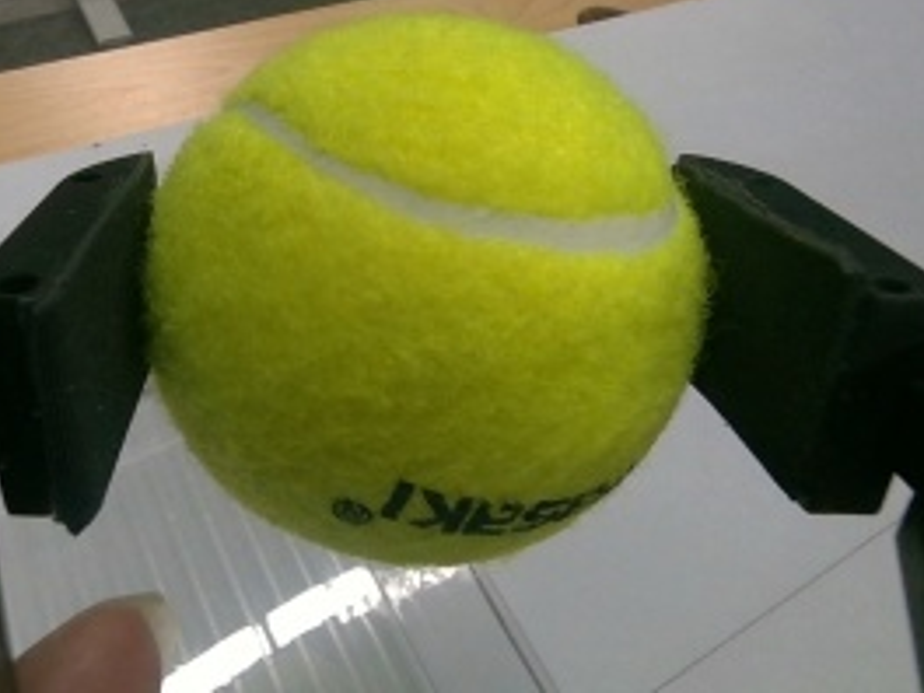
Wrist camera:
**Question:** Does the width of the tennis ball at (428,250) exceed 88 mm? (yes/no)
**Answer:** no

